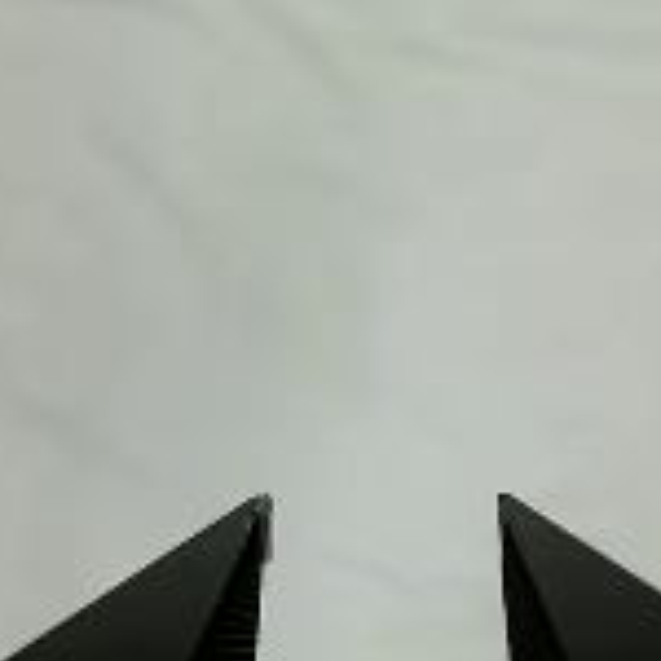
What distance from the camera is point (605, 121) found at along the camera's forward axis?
1.163 ft

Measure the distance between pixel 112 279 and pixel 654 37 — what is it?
237 mm

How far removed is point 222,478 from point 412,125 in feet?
0.53

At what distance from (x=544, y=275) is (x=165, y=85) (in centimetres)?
17.5

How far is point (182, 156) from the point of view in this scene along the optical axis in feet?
1.38

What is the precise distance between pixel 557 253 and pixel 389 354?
74 millimetres

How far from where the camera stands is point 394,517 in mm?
392

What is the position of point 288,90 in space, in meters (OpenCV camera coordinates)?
(-0.016, -0.094, 0.398)

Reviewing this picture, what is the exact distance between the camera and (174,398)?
429 mm

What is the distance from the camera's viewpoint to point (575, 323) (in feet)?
1.19

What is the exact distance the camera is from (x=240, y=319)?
414 millimetres

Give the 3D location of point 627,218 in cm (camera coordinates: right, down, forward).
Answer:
(10.3, -3.9, 35.3)

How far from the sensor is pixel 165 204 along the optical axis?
42.5 centimetres

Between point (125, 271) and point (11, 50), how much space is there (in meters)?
0.11

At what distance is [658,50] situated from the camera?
34.6 centimetres

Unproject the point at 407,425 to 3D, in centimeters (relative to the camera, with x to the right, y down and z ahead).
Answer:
(3.0, 3.7, 38.8)

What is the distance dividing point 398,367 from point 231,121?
121mm

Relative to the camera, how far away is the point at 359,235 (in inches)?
15.43
